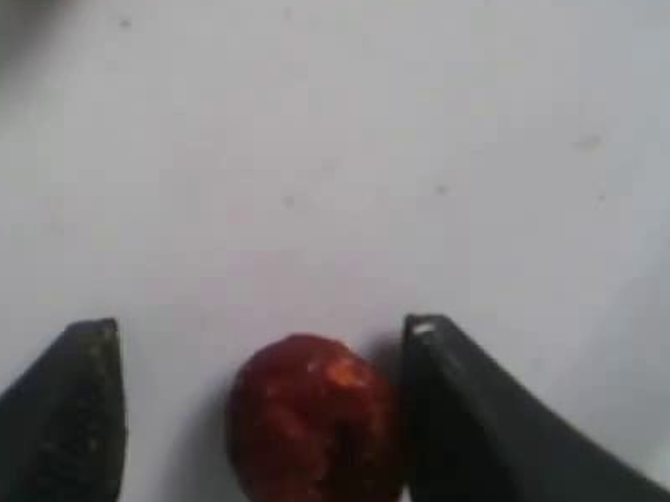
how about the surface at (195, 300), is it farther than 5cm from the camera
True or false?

True

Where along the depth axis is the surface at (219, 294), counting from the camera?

12.4cm

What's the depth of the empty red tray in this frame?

Not in the image

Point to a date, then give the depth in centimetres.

(317, 447), 11.0cm

